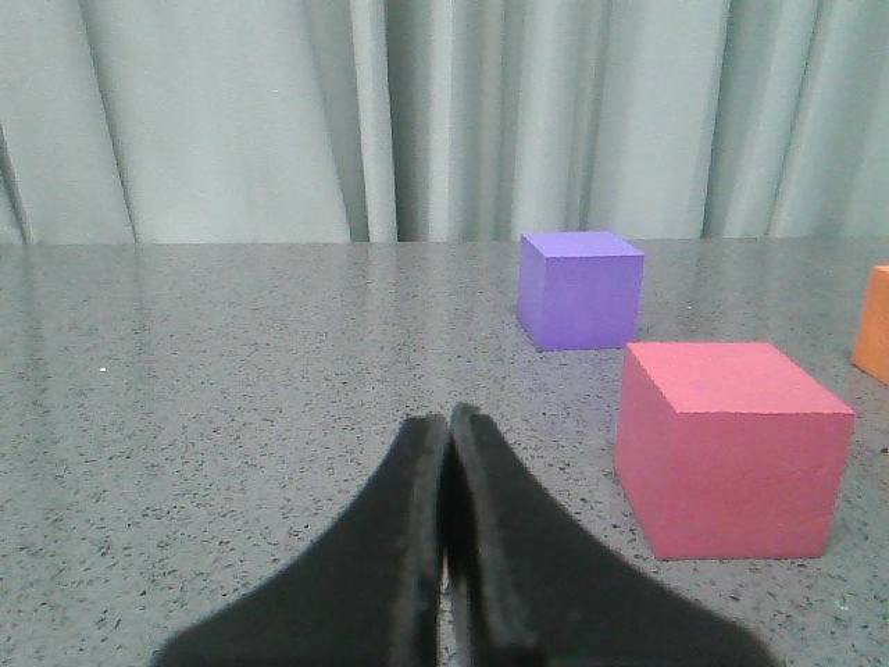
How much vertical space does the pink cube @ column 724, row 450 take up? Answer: 5.9 centimetres
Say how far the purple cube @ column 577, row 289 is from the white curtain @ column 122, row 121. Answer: 44.3 centimetres
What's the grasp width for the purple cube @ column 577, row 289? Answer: 8.0 centimetres
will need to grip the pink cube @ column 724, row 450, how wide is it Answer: 8.5 centimetres
